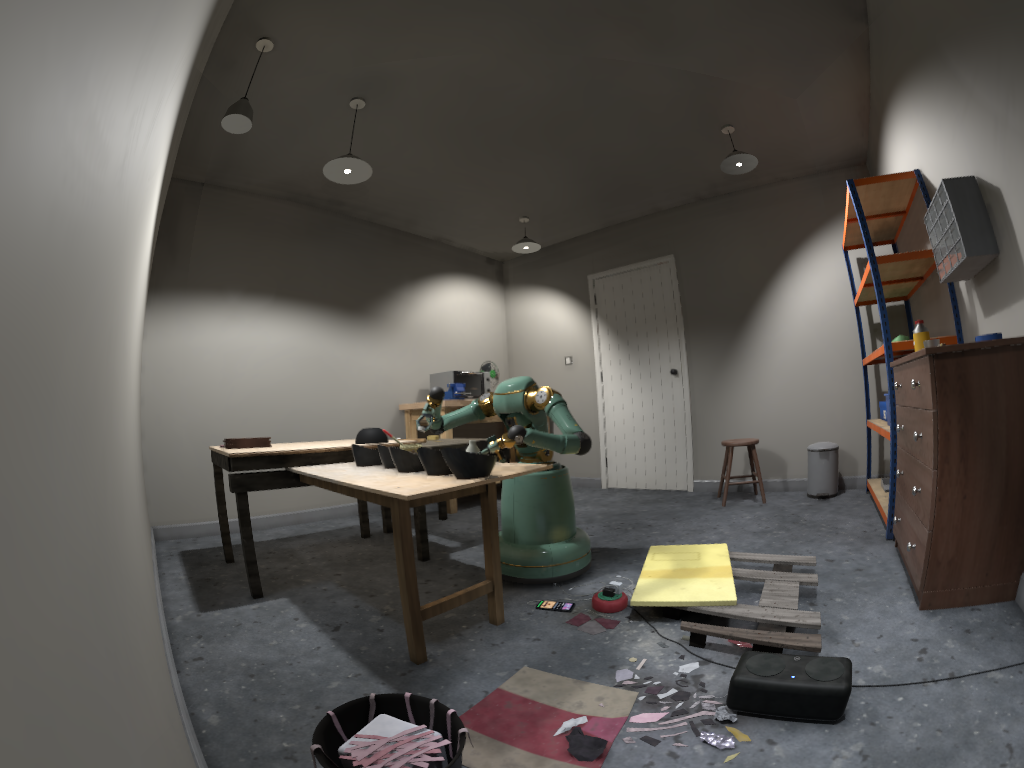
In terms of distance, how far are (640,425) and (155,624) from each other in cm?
358.3

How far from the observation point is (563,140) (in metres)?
2.44

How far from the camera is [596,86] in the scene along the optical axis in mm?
1894

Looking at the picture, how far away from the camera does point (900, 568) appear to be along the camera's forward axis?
1.06 m

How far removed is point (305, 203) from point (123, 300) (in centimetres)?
277.4

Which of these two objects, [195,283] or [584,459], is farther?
[584,459]

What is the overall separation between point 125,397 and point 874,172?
168.10 inches

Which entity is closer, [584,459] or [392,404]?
[392,404]

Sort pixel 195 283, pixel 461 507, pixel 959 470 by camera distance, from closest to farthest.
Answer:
pixel 959 470, pixel 195 283, pixel 461 507

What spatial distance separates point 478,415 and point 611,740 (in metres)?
1.46

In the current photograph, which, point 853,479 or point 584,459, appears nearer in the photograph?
point 853,479

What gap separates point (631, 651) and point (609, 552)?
97.0 cm

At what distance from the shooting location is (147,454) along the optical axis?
1.94 meters

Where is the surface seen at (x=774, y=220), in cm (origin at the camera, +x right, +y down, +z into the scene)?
(213.1, -132.7, 277.7)

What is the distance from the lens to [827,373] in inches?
99.98

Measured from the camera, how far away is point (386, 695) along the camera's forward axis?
2.221 ft

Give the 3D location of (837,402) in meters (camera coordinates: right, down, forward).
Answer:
(2.425, 0.138, 2.481)

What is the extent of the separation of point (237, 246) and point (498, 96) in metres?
2.08

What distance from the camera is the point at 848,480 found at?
2.38 meters

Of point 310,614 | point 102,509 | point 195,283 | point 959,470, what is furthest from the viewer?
point 195,283

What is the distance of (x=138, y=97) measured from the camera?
0.798 ft

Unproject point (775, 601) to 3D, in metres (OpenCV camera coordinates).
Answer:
(0.855, 0.706, 1.051)

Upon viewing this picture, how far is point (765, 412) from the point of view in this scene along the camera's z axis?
287.0 cm
